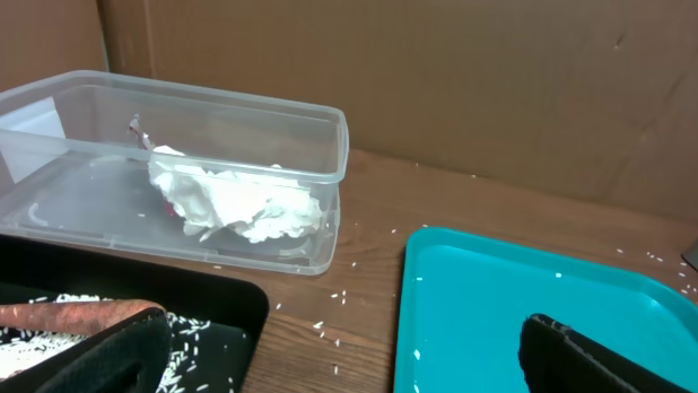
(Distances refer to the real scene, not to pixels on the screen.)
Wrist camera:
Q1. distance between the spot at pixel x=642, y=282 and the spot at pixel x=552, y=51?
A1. 31.7 cm

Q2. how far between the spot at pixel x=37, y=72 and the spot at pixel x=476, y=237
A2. 65.1 cm

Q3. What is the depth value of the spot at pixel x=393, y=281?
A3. 35.6 cm

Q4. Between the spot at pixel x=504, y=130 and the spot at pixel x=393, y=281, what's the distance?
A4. 34.6 cm

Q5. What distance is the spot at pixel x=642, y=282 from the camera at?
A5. 39.6 cm

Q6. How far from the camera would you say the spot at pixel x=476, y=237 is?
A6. 41.1 cm

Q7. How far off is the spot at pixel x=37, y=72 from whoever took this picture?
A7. 53.1 cm

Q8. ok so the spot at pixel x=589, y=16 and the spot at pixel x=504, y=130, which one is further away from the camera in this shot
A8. the spot at pixel x=504, y=130

